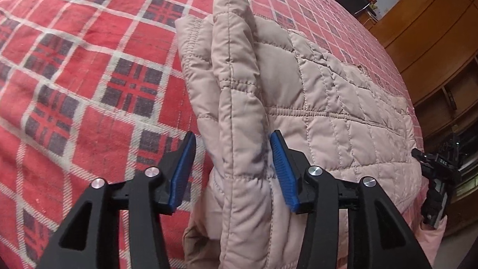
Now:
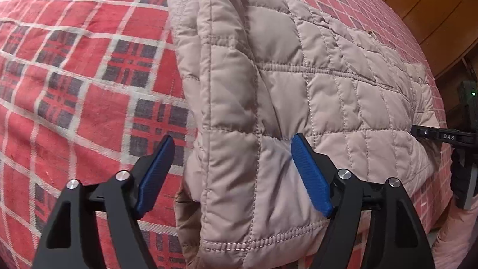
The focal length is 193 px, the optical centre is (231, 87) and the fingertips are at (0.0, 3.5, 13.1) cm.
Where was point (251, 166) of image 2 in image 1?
[268, 209]
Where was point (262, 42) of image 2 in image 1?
[270, 86]
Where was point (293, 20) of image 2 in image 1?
[297, 59]
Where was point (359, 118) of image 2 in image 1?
[351, 157]
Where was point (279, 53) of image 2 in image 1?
[283, 97]
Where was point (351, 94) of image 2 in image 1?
[344, 134]
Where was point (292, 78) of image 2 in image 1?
[293, 122]
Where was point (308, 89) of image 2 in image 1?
[307, 132]
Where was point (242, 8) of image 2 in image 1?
[254, 44]
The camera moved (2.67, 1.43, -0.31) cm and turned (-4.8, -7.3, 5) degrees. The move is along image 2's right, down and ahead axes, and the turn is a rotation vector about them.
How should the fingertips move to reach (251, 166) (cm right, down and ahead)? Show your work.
Match in image 1: (268, 209)
Lens distortion: too large to triangulate
Estimated depth ≈ 9.6 cm
Right of the camera ≈ 1.1 cm
Down from the camera ≈ 4.2 cm
Offset = (right, down, depth) - fingertips = (1.1, 4.2, 9.6) - (0.0, 3.5, 13.1) = (1.1, 0.7, -3.5) cm
If I closed now, would that point be between the fingertips? maybe
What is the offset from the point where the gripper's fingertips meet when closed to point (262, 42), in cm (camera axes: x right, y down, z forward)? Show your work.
Match in image 1: (270, 86)
Lens distortion: small
Corrected for the turn = (270, 86) rotated by (4.8, 7.3, -5) degrees = (296, 65)
Parallax in x = 296 - 262 = 34 px
Pixels from centre = 296 - 231 = 65 px
Depth = (focal length × move right - pixels from centre × move ahead) / parallax = (193 × 2.67 - 65 × (-0.31)) / 34 = (515.31 - (-20.15)) / 34 = 535.46 / 34 = 15.7 cm
Right of the camera ≈ 2.6 cm
Down from the camera ≈ -3.8 cm
Offset = (right, down, depth) - fingertips = (2.6, -3.8, 15.7) - (0.0, 3.5, 13.1) = (2.6, -7.3, 2.6) cm
If I closed now, would that point be between the fingertips? no
